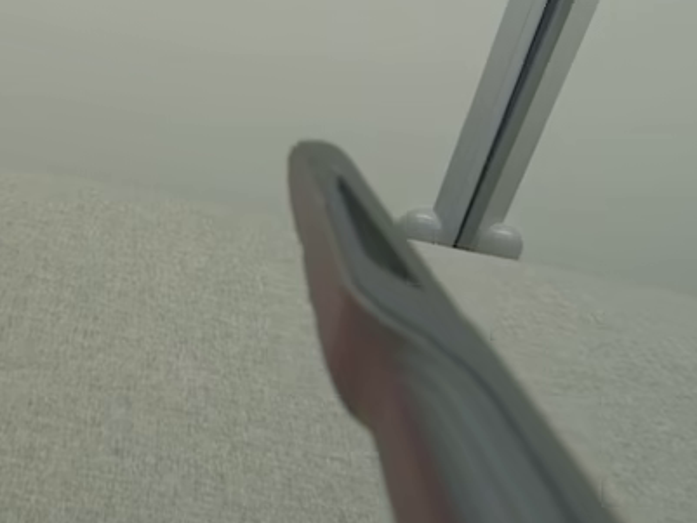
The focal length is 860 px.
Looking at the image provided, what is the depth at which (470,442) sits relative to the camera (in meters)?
0.073

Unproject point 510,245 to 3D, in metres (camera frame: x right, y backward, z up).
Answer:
(0.139, -0.814, 0.017)

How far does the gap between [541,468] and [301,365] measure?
0.927 ft

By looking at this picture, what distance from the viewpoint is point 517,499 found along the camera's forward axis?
0.070m

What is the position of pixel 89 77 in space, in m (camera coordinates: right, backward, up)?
(-0.214, -0.681, 0.152)

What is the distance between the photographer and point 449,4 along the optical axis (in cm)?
68.7

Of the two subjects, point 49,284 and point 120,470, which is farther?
point 49,284

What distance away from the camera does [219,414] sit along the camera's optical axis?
31.3 centimetres

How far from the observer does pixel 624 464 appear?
36.0 cm

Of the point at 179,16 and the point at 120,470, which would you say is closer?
the point at 120,470

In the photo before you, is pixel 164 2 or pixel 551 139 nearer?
pixel 164 2

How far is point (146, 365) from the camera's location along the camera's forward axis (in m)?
0.323

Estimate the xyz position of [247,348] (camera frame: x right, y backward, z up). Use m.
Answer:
(-0.041, -0.352, -0.035)

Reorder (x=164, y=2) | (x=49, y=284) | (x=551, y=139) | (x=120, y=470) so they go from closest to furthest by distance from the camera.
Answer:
(x=120, y=470)
(x=49, y=284)
(x=164, y=2)
(x=551, y=139)

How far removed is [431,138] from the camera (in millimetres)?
750

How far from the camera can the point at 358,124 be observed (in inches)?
28.89

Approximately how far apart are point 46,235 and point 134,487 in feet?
0.494

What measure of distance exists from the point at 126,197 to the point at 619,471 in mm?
248

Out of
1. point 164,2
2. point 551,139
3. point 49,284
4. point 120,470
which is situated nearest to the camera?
point 120,470

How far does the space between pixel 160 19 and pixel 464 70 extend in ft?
0.829

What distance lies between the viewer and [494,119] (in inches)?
29.63

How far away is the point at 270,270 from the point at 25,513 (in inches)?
7.14

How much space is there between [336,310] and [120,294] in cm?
28.2
